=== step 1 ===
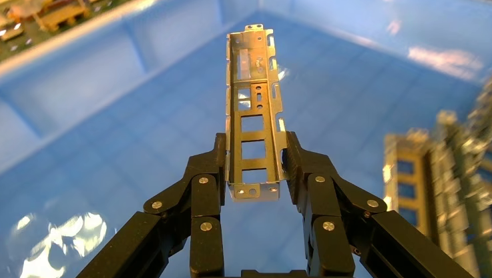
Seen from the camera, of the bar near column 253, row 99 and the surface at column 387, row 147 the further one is the surface at column 387, row 147.
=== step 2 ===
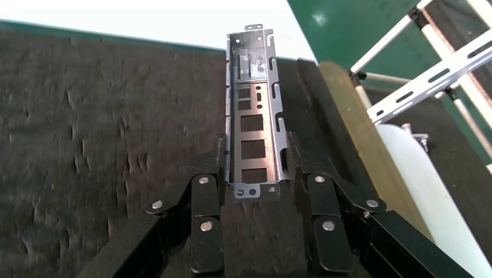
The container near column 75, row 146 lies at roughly 6 inches from the camera.
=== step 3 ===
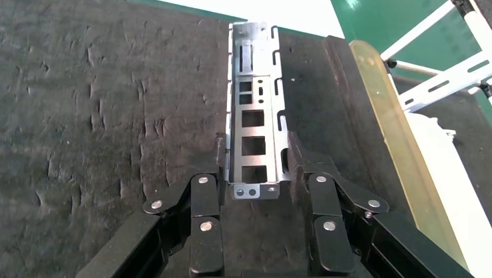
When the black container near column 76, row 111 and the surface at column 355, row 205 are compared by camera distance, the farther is the black container near column 76, row 111.
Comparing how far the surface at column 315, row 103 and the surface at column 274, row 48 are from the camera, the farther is the surface at column 315, row 103.
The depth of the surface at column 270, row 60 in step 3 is 8 inches.
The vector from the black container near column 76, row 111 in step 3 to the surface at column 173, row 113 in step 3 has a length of 2 inches.
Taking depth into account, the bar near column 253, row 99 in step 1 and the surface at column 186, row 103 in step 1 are 6 inches apart.
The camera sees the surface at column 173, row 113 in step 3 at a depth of 7 inches.
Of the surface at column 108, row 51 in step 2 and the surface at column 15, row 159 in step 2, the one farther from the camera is the surface at column 108, row 51 in step 2.
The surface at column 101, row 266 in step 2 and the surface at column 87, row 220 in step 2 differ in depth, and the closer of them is the surface at column 101, row 266 in step 2.
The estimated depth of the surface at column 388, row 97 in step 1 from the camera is 12 inches.
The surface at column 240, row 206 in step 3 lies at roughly 7 inches from the camera.
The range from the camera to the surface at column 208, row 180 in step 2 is 5 inches.
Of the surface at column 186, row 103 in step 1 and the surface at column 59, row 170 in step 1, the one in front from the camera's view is the surface at column 59, row 170 in step 1.
